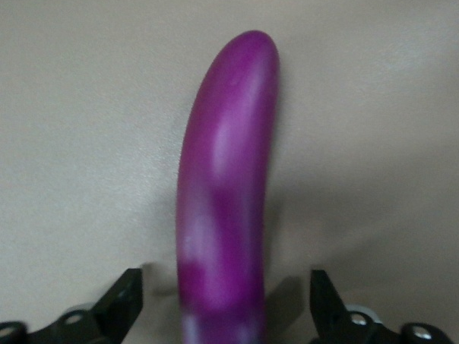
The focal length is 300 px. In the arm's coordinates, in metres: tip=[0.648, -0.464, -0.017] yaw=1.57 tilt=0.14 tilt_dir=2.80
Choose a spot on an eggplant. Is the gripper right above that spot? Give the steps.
Eggplant: pixel (226, 191)
Going straight down, the gripper lands at: (227, 276)
Offset right in the image ≈ 0.001 m
Offset up in the image ≈ 0.049 m
Image right, in the arm's axes = (cos(yaw), sin(yaw)) = (cos(1.57), sin(1.57)) = (0.001, 1.000)
Image up, in the arm's axes = (-sin(yaw), cos(yaw)) = (-1.000, 0.001)
Move = offset right · image right + offset up · image up = 0.001 · (0.001, 1.000) + 0.049 · (-1.000, 0.001) = (-0.049, 0.001) m
Target = tip + move = (0.648, -0.464) + (-0.049, 0.001) = (0.599, -0.463) m
Length of the move = √((-0.049)² + 0.001²) = 0.049 m
Lined up (within 0.02 m)? 0.049 ≥ 0.02, so no
